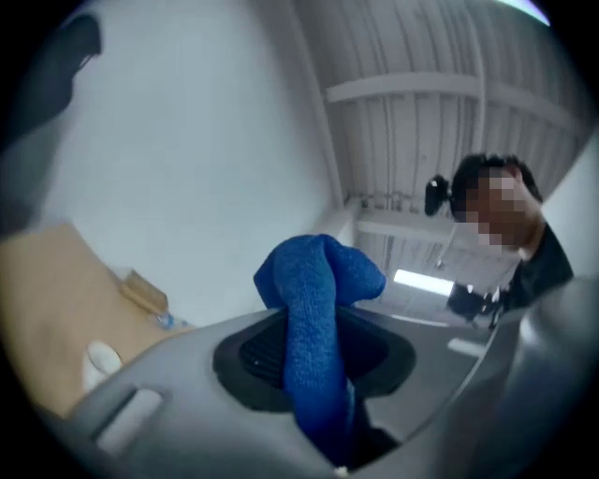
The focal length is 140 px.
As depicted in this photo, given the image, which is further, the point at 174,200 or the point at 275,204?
the point at 275,204

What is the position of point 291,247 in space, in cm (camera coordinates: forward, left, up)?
(11.1, 1.0, -0.7)

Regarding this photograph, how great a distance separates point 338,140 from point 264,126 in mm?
859

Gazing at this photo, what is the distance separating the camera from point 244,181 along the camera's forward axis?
31.34 inches

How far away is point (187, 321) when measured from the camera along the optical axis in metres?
0.627

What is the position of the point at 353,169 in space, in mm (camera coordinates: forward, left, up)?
(1676, -648, 895)

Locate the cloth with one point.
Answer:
(317, 319)

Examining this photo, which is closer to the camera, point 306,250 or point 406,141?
point 306,250

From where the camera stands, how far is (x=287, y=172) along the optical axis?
1.039 m

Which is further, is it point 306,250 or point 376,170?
point 376,170

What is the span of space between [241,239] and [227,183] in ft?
1.144

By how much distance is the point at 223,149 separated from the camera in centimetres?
64.1

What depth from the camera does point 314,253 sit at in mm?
103

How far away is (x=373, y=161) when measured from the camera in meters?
1.459

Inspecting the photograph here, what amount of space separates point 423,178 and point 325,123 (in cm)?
124.7

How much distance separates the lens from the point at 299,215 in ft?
4.110

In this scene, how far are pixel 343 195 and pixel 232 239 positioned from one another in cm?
137.4

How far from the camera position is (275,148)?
2.942 feet
